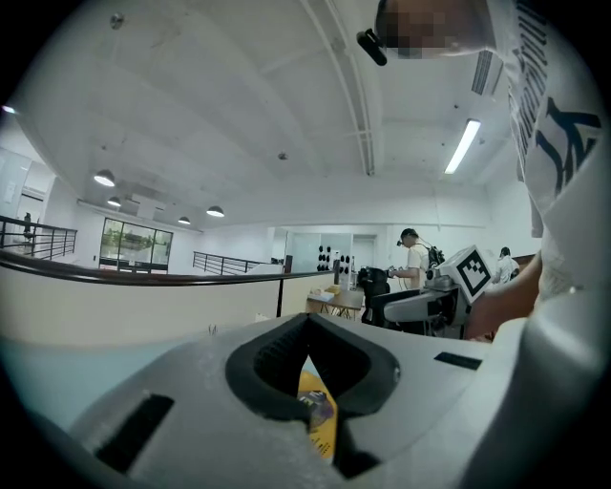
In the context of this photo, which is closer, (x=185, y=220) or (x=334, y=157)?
(x=334, y=157)

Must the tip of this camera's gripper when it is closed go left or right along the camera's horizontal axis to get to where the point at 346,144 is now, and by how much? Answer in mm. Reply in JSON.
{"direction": "right", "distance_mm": 897}

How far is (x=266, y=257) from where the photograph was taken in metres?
4.464

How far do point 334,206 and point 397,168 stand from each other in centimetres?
185.6

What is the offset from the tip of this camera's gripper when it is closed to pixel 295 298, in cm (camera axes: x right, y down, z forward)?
(-9.5, 51.0, 126.8)

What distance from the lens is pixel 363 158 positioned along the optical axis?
8.871 feet

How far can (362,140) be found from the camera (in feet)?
7.647

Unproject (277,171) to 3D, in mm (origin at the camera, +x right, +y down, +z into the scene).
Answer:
(-783, -2076, 3913)

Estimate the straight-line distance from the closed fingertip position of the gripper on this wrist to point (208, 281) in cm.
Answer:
72.7

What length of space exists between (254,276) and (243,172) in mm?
4024

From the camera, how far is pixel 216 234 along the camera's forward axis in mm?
5703

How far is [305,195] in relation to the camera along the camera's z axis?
3957 mm

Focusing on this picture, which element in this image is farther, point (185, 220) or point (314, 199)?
point (185, 220)

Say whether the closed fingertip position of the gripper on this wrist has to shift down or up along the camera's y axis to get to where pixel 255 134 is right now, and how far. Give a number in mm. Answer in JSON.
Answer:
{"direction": "up", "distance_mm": 2371}

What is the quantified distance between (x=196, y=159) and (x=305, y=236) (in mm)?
4481

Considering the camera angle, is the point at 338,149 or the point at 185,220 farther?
the point at 185,220

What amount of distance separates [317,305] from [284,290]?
75.3cm

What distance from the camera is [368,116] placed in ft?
5.554

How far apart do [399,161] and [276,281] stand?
358.0 centimetres

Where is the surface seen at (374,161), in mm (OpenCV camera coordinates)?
(1551, -1772, 2732)

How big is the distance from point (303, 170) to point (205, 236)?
17.763 feet

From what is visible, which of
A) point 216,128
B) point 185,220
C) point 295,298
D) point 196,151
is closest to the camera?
point 295,298

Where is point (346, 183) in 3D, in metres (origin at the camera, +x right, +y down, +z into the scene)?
(1.093, -1.527, 3.512)

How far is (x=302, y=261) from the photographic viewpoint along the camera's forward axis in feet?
18.456

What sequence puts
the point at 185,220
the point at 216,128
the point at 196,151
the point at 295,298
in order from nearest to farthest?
the point at 295,298 → the point at 216,128 → the point at 196,151 → the point at 185,220

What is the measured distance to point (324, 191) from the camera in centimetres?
374.9

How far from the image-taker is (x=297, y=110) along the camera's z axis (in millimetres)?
2005
